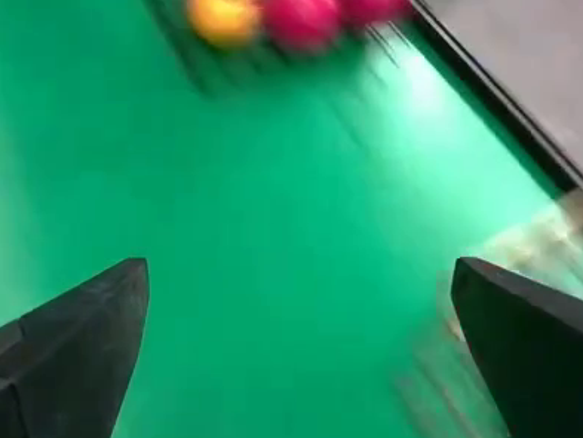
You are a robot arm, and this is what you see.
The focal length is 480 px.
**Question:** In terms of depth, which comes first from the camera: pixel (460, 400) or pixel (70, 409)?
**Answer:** pixel (70, 409)

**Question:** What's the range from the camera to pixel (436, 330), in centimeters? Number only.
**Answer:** 35.1

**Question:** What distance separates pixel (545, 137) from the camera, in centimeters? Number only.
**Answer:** 46.1

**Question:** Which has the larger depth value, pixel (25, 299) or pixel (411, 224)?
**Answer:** pixel (411, 224)

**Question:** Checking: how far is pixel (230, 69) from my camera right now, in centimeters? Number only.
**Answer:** 42.1

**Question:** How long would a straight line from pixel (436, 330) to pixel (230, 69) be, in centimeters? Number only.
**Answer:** 27.1

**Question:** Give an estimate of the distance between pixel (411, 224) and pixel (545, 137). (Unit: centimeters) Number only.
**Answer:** 17.8

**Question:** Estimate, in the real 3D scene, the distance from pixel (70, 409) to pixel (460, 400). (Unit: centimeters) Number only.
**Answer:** 31.0

